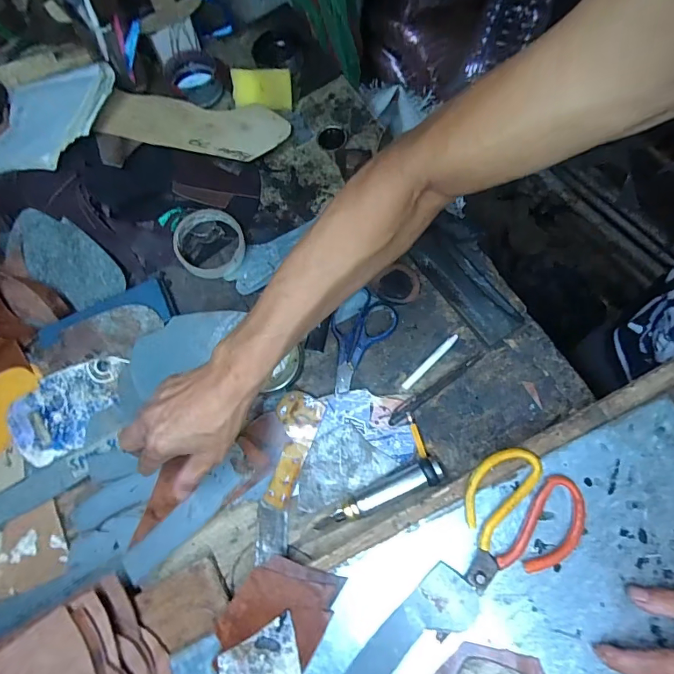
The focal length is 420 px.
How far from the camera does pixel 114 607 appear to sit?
39.0cm

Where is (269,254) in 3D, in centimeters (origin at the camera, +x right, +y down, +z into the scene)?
(-8.8, -10.8, 55.3)

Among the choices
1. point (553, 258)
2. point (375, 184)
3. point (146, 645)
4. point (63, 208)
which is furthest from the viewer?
point (553, 258)

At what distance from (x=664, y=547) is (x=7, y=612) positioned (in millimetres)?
638

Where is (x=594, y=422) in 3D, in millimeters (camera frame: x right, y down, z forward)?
(254, 84, 417)

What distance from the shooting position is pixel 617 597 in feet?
1.242

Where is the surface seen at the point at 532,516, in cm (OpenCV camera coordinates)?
(18.5, 17.0, 40.0)

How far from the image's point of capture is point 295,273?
1.149 ft

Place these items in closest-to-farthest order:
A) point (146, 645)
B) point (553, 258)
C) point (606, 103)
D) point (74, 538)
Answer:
point (606, 103), point (146, 645), point (74, 538), point (553, 258)

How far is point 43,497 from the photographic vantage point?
1.509 ft

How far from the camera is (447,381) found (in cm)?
46.9

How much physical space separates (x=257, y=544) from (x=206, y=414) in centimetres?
17.3

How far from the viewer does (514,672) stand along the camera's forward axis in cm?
36.9

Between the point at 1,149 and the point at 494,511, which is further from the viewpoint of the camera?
the point at 1,149

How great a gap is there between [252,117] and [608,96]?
499 millimetres

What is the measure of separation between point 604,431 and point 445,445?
5.94 inches

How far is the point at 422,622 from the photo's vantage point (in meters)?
0.382

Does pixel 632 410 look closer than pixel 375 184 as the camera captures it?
No

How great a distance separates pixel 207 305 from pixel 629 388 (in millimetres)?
477

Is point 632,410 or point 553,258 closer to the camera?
point 632,410

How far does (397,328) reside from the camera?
0.493 m

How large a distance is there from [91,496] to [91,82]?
51.0 cm

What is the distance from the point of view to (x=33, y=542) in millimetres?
450
